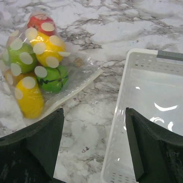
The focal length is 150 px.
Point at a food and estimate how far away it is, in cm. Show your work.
Location: (36, 69)
Edges: (37, 79), (67, 78)
Apparent size = √((67 − 37)² + (79 − 78)²) = 30 px
Actual size ≈ 7.4 cm
Depth = focal length × actual size / apparent size = 150 × 7.4 / 30 = 37.0 cm
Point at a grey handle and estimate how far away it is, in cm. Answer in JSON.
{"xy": [177, 56], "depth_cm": 31.6}
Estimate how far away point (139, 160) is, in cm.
9.7
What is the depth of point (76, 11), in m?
0.49
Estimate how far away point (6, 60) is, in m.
0.35
